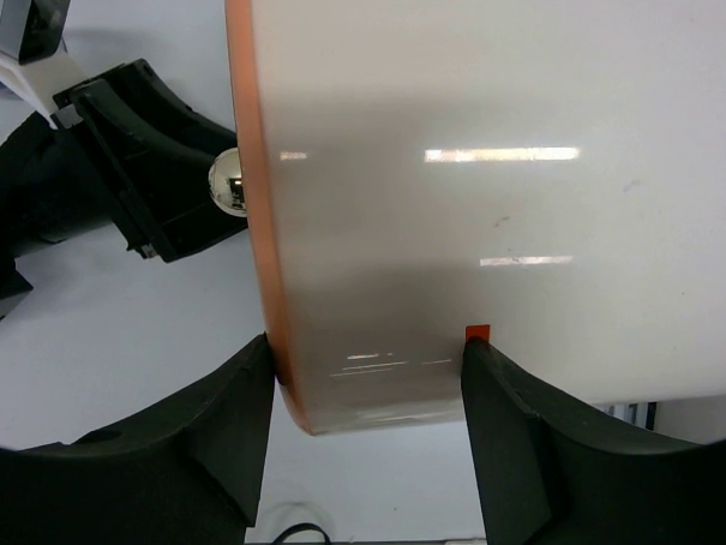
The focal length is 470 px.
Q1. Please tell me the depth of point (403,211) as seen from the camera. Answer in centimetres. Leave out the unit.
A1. 11.9

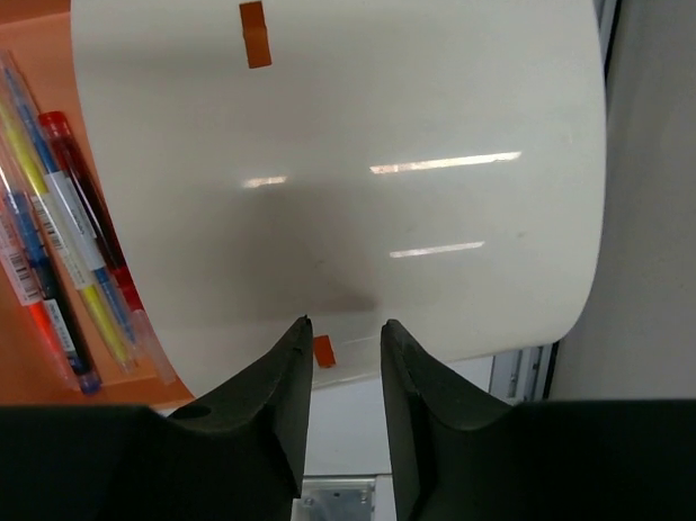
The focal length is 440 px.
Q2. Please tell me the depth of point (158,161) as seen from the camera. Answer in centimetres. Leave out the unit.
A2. 13.7

